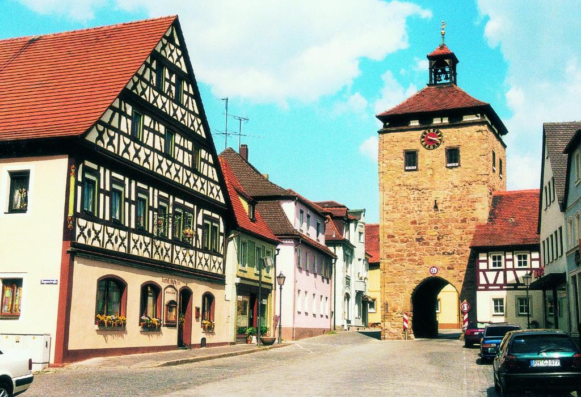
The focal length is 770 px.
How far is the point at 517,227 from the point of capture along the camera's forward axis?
1973 inches

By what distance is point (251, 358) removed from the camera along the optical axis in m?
28.9

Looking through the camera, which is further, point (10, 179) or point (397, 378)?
point (10, 179)

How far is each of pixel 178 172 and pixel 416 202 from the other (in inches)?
1025

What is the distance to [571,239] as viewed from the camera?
34156 mm

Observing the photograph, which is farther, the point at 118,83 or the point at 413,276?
the point at 413,276

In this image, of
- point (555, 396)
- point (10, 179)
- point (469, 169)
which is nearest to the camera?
point (555, 396)

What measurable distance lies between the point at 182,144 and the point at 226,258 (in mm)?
7477

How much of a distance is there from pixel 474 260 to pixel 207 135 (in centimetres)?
2423

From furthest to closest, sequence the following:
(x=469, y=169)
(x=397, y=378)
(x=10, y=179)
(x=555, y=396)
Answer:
(x=469, y=169) > (x=10, y=179) > (x=397, y=378) > (x=555, y=396)

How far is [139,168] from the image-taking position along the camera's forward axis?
1088 inches

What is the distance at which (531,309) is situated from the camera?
4681cm

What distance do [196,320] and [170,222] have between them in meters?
5.01

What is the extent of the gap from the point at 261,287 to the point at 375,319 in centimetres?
3913

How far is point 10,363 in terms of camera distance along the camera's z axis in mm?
14078

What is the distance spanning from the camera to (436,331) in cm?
5712

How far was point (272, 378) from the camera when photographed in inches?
819

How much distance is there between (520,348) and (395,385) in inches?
144

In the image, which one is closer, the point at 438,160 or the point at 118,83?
the point at 118,83

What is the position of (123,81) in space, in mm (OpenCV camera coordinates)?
(-5794, -4043, 26547)

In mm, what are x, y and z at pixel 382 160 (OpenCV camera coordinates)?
(6574, -2731, 54594)

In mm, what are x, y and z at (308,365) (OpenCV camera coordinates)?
(596, 5575, 25547)

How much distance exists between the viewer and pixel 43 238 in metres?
23.6
